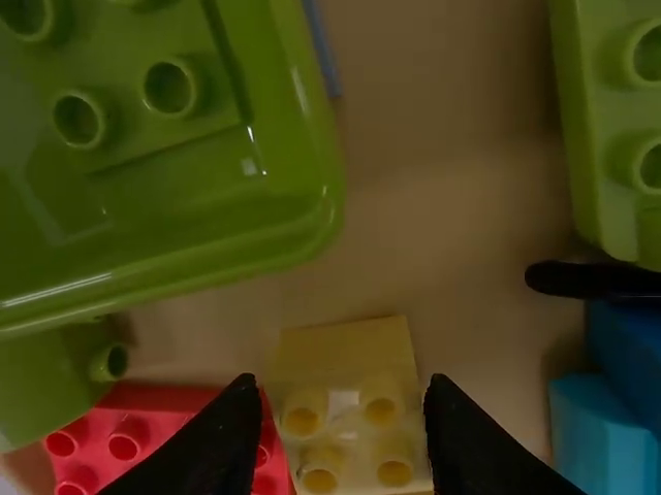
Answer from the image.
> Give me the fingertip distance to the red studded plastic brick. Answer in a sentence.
The separation between the fingertips and the red studded plastic brick measures 0.050 m.
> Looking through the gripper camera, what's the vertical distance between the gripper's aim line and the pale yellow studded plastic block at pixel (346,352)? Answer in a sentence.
For the arm to point straight at the pale yellow studded plastic block, its up/down shift in the gripper's own frame is 0.015 m up.
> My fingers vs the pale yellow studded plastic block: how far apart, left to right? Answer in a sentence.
The side-to-side move that centers the gripper on the pale yellow studded plastic block is 0.001 m to the right.
